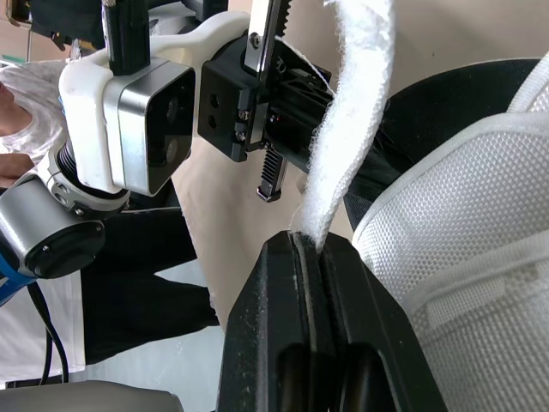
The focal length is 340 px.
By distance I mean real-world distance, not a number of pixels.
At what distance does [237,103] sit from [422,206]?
0.264ft

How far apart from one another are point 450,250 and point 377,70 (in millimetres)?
51

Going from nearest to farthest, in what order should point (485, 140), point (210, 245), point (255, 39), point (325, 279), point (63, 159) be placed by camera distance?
1. point (325, 279)
2. point (485, 140)
3. point (255, 39)
4. point (63, 159)
5. point (210, 245)

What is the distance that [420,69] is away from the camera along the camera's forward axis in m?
0.153

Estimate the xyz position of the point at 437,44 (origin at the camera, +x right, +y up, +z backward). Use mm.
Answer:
(72, 73, -147)

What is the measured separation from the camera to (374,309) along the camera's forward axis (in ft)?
0.203

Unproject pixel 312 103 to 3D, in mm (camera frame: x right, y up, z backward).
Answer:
(15, 43, -137)

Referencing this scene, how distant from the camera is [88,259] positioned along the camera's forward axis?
0.892ft

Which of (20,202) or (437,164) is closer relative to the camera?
(437,164)

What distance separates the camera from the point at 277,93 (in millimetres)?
145

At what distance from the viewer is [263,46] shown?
0.130m

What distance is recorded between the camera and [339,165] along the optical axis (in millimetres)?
78

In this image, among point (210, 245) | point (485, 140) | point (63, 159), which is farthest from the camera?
point (210, 245)

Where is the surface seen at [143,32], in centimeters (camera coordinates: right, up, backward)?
(-4.3, 5.7, -10.8)

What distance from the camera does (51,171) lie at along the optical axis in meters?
0.227

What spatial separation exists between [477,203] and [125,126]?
110 mm

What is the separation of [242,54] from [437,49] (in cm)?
8.7

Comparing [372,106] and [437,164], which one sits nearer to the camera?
[372,106]

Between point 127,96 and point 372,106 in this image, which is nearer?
point 372,106

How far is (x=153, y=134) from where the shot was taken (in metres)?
0.117

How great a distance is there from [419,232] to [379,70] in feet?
0.164

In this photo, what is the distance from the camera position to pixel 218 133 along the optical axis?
0.500 feet

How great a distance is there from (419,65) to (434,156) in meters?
0.075
